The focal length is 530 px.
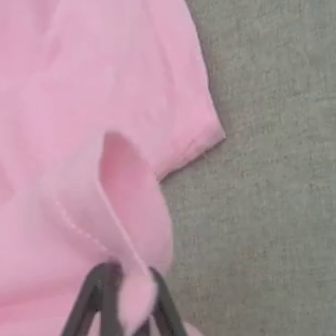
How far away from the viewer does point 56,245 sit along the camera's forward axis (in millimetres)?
129

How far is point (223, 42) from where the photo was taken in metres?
0.246

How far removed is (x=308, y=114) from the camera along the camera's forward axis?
21.6cm

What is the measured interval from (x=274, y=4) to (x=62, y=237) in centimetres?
16.0

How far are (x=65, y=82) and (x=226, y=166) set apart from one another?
0.099 meters

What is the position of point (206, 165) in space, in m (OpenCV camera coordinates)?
(0.016, -0.001, 0.228)

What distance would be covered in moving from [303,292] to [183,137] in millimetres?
78

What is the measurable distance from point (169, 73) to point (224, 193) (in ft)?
0.203

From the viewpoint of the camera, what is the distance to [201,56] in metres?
0.238

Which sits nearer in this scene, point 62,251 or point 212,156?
point 62,251

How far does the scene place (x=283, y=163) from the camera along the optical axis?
0.213m

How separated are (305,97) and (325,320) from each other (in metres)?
0.086

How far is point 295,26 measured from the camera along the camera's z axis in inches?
9.16

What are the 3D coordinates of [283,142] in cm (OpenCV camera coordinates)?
(4.5, -0.9, 21.6)

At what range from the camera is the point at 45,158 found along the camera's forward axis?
254 millimetres

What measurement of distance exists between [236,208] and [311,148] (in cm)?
3.6

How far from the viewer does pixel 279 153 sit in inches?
8.48

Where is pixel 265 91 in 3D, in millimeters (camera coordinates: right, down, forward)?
(39, -30, 228)

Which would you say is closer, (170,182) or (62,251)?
(62,251)

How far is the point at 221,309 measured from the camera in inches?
8.02
